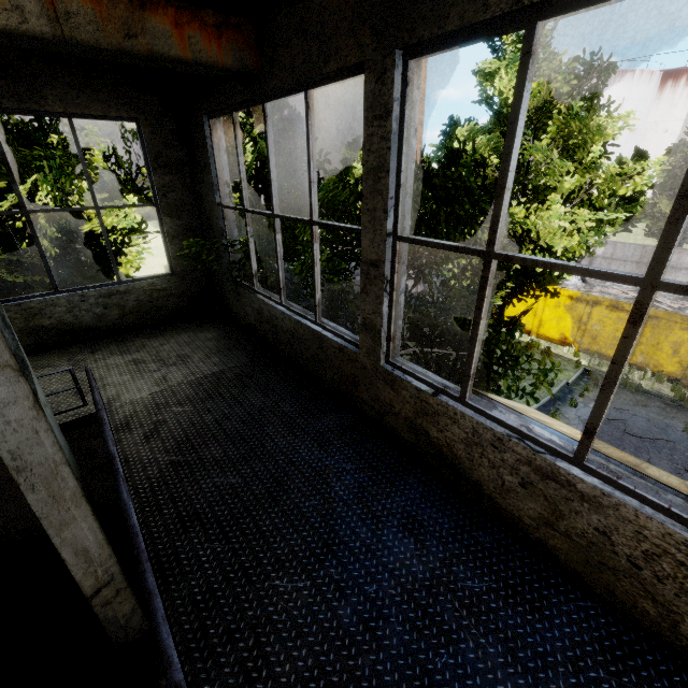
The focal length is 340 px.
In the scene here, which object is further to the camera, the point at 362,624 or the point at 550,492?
the point at 550,492

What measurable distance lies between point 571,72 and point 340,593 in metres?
11.7

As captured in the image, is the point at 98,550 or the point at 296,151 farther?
the point at 296,151

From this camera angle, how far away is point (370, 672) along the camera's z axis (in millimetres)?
2131

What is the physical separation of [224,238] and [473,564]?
5963mm

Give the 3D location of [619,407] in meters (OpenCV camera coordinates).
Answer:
(9.29, 2.16, 11.59)

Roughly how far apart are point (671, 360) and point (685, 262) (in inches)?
308

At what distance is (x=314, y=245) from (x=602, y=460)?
11.2 feet

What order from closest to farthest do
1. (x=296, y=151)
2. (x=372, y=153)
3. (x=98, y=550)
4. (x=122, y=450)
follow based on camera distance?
(x=372, y=153) < (x=122, y=450) < (x=98, y=550) < (x=296, y=151)

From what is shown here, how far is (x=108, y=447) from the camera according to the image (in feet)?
9.65

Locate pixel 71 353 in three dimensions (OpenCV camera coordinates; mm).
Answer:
(-4673, 157, 5898)

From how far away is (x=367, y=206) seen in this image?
10.4ft

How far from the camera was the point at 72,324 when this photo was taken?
6039mm

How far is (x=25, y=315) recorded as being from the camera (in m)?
5.60

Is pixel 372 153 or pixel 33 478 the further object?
pixel 33 478

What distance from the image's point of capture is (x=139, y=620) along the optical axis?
17.9 ft

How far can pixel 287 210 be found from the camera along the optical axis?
53.7 ft

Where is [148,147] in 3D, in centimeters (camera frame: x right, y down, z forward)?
(-332, -333, 585)

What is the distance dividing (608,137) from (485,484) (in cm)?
821

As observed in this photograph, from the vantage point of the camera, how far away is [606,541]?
2312 millimetres

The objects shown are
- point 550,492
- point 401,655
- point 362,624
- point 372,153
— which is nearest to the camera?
point 401,655

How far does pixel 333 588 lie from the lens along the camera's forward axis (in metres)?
2.56

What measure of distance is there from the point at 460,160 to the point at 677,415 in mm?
11735
